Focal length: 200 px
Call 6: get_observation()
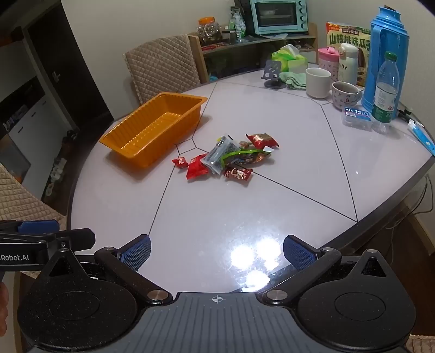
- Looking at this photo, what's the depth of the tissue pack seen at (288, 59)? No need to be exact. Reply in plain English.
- Roughly 64 centimetres from the viewpoint.
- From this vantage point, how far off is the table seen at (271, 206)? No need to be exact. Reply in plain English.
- Looks like 35 centimetres.
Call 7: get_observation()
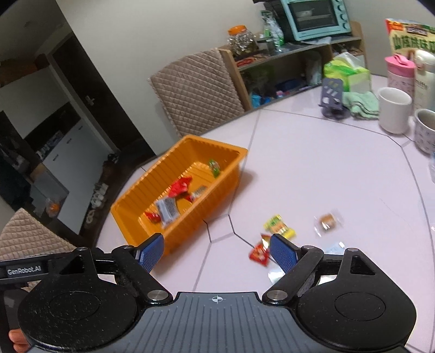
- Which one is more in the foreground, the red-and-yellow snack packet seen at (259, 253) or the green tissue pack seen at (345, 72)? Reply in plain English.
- Looks like the red-and-yellow snack packet.
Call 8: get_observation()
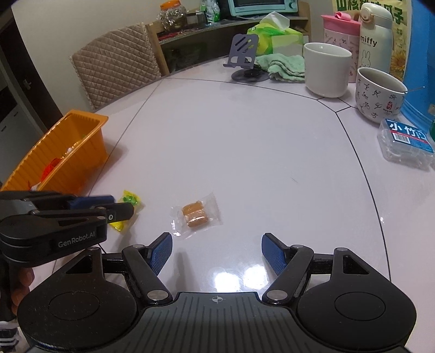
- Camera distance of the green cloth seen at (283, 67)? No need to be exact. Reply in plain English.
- I'd estimate 33 centimetres.
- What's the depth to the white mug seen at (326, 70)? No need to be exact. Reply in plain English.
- Roughly 25 centimetres.
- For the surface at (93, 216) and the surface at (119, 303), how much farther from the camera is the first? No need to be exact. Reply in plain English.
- The surface at (93, 216) sits 9 centimetres further back.
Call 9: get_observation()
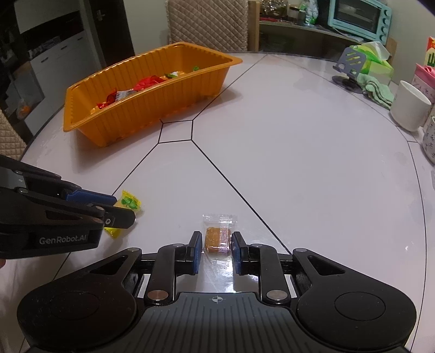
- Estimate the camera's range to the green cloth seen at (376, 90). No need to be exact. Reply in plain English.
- About 31 centimetres.
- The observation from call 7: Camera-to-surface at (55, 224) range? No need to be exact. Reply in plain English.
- About 161 centimetres.
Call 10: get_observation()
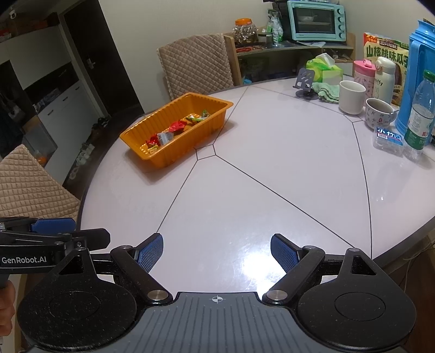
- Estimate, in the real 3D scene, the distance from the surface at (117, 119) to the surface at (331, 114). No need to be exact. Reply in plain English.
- 310 centimetres or so.
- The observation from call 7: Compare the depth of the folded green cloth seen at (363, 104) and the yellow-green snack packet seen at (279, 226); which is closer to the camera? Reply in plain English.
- The yellow-green snack packet is closer to the camera.
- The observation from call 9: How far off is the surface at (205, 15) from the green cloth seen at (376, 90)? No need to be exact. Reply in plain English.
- Estimated: 93 centimetres.
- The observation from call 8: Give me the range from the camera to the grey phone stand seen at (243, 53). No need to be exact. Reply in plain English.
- It's 33 centimetres away.
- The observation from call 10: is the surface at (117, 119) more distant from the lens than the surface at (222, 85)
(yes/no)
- yes
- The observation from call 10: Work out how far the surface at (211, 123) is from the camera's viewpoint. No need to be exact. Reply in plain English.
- Looks like 51 centimetres.
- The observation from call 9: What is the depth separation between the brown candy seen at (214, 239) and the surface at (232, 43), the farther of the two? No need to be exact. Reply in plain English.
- The surface at (232, 43) is farther by 76 centimetres.
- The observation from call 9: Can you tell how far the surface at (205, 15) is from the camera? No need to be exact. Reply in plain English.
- Close to 78 centimetres.
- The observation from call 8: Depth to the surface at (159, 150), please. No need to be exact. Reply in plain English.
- It's 28 centimetres away.
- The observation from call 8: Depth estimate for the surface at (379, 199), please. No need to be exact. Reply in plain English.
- 17 centimetres, roughly.
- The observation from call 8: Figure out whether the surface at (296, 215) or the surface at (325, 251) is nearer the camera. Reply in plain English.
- The surface at (325, 251) is closest.
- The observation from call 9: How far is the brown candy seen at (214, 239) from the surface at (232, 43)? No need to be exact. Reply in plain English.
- Somewhere around 112 centimetres.
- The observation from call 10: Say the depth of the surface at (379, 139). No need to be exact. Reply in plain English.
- Depth: 37 centimetres.
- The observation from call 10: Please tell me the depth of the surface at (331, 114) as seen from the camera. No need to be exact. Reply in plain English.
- That's 50 centimetres.
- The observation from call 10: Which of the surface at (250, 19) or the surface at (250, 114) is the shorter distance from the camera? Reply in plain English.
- Pretty sure it's the surface at (250, 114).
